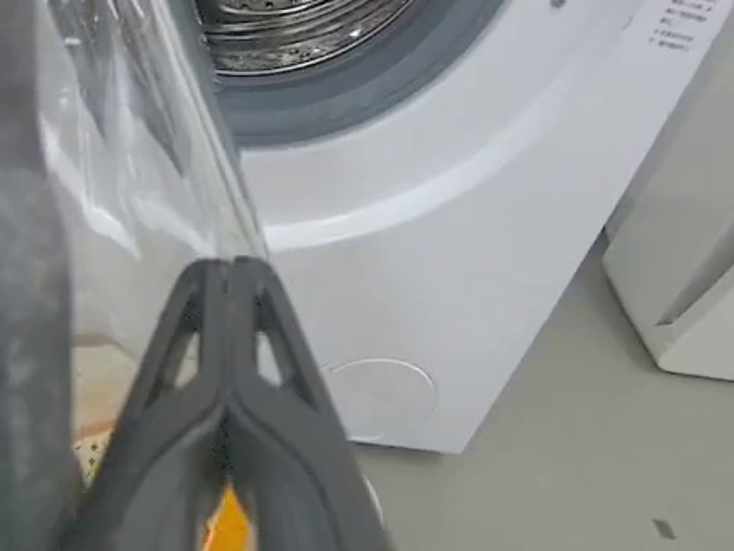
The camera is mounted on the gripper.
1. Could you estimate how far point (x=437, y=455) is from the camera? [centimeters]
Roughly 80.8 centimeters from the viewpoint.
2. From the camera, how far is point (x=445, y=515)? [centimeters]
Roughly 75.9 centimeters from the viewpoint.
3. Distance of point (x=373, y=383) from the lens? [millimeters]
It's about 698 millimeters away.
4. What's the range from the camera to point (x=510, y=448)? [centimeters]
I'd say 84.9 centimeters.
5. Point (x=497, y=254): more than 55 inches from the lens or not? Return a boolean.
False
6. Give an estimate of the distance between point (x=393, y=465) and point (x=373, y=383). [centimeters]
That's roughly 11.9 centimeters.
